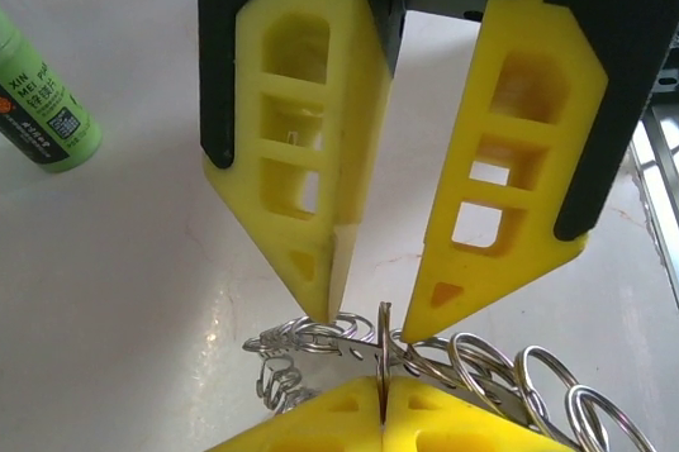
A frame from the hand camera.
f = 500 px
Are my fingertips within 14 cm of the green cylinder? Return a boolean.
false
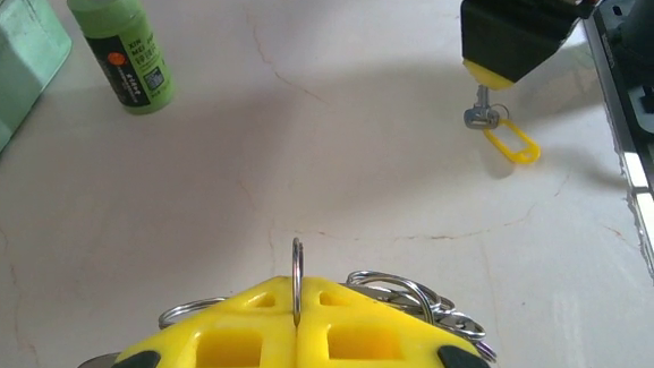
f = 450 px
Are my fingertips within 20 cm of the green cylinder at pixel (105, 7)? Return a boolean.
false
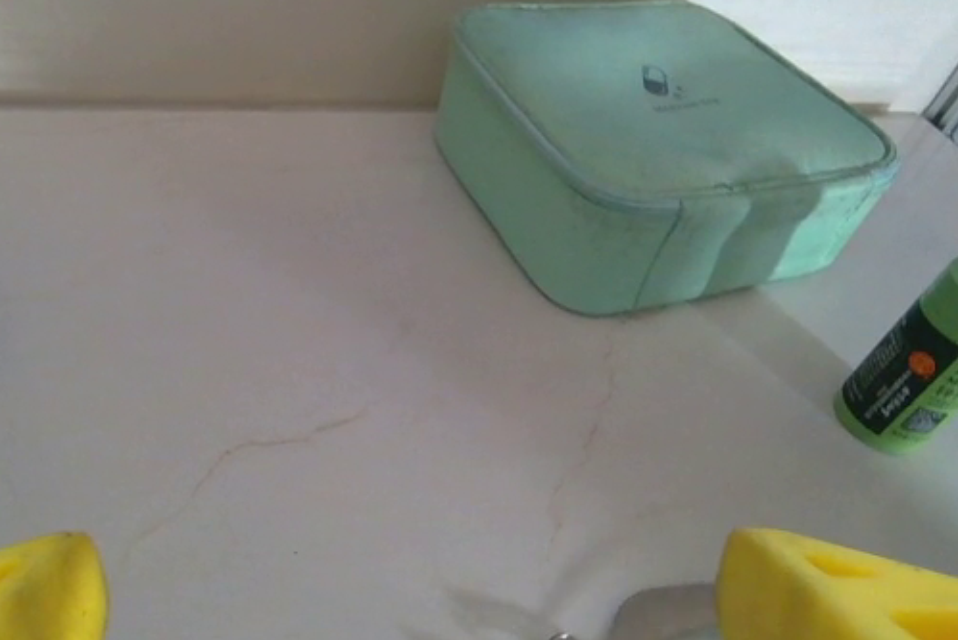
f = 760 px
Are my fingertips within 61 cm of the green cylinder? Return a boolean.
true
